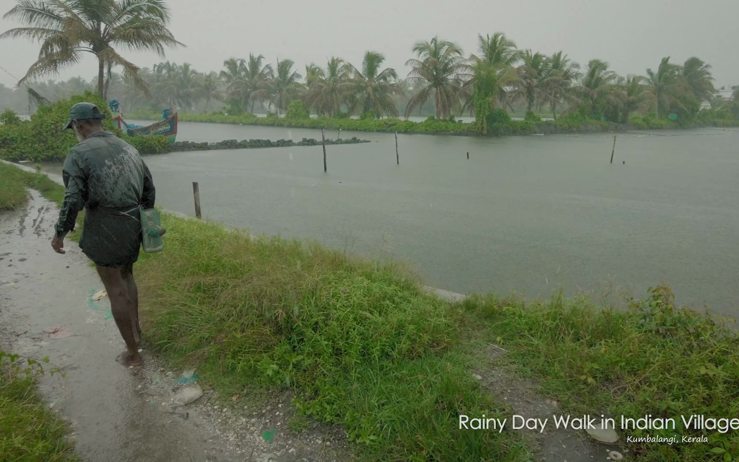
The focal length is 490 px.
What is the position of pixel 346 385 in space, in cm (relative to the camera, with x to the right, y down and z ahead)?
(-13, 87, 275)

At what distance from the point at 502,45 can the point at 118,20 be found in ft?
79.4

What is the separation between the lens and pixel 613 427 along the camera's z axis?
2457 mm

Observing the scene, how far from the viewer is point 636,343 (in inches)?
113

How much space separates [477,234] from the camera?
770 centimetres

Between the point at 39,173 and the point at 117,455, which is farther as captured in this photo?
the point at 39,173

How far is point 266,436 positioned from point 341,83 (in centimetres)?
3849

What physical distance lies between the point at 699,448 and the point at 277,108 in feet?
167

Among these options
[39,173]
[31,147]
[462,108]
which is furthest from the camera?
[462,108]

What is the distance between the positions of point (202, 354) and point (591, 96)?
44202 millimetres

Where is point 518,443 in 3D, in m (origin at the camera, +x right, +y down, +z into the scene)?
(0.71, 1.01, 2.32)

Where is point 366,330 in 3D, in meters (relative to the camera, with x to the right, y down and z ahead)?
(-0.02, 0.64, 3.10)

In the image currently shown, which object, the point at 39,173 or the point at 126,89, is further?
the point at 126,89

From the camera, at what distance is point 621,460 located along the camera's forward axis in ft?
7.49

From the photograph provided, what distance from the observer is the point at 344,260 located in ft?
14.3

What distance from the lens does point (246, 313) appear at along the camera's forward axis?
3254 mm

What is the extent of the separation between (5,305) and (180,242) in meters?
1.55

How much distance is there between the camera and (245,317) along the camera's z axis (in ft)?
10.5

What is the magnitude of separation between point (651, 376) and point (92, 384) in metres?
3.19

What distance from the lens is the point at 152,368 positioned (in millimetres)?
3074

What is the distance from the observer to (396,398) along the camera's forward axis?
8.50 ft

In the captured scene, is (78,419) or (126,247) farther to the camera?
(126,247)

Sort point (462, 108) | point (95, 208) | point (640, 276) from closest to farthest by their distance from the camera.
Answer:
1. point (95, 208)
2. point (640, 276)
3. point (462, 108)
